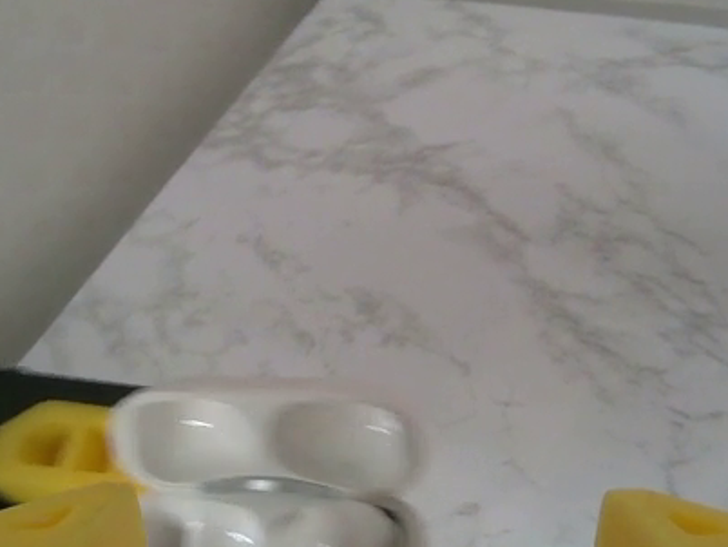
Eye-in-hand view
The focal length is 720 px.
1. which one is more distant the point at [669, 57] or the point at [573, 506]
A) the point at [573, 506] B) the point at [669, 57]
B) the point at [669, 57]
2. which one is more distant the point at [133, 464] or the point at [337, 290]
A) the point at [133, 464] B) the point at [337, 290]
B) the point at [337, 290]
3. which one is more distant the point at [167, 249] or the case near [274, 540]
A) the case near [274, 540] B) the point at [167, 249]
B) the point at [167, 249]
4. What depth does the camera see the point at [62, 529] at?
A) 126 mm B) 77 mm
B) 77 mm
5. Estimate how far from the lens the point at [51, 540] is.
A) 74 mm B) 152 mm C) 106 mm D) 218 mm
A) 74 mm
